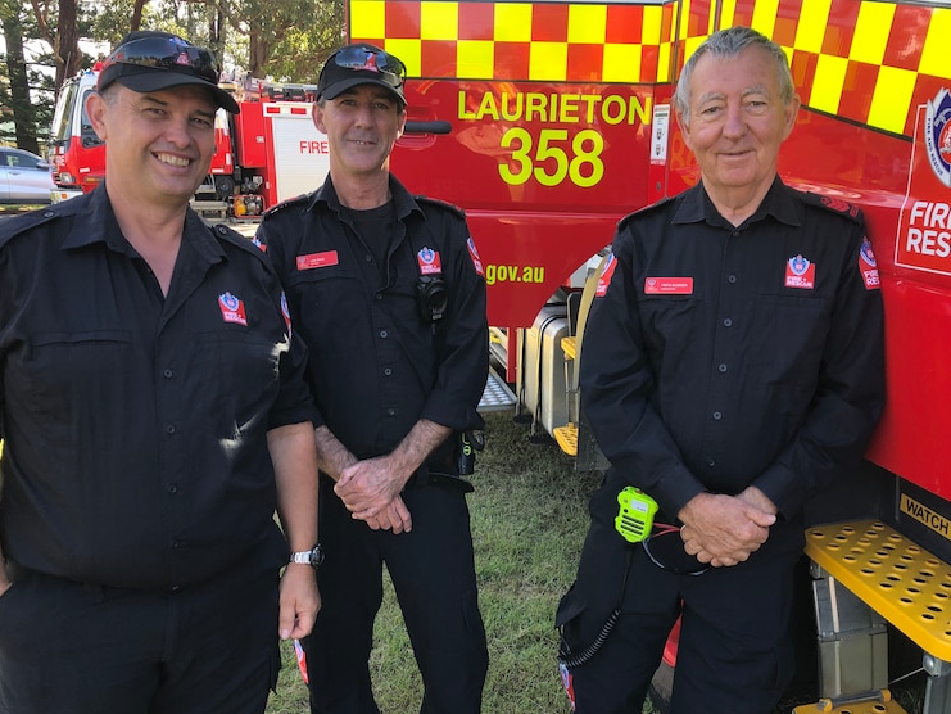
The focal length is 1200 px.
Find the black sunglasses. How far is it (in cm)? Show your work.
Pixel: (166, 57)
Opposite edges: (109, 54), (216, 63)
Apparent size = sqrt((216 - 109)^2 + (63 - 54)^2) = 107 px
Real size: about 14.6 cm
Distance from the camera = focal length * real size / apparent size = 1200 * 14.6 / 107 = 163.7 cm
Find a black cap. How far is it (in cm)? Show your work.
Pixel: (163, 66)
Opposite edges: (109, 55), (238, 103)
Apparent size = sqrt((238 - 109)^2 + (103 - 55)^2) = 138 px
Real size: about 18.6 cm
Distance from the camera = focal length * real size / apparent size = 1200 * 18.6 / 138 = 161.7 cm
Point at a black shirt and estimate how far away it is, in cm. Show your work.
Pixel: (736, 348)
Opposite edges: (646, 489), (831, 202)
Apparent size = sqrt((831 - 646)^2 + (489 - 202)^2) = 341 px
Real size: about 53.0 cm
Distance from the camera = focal length * real size / apparent size = 1200 * 53.0 / 341 = 186.5 cm
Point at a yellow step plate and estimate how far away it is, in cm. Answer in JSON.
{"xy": [905, 586], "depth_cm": 178.7}
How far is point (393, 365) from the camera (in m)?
2.075
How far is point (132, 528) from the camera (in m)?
1.599
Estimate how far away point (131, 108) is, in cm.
164.7
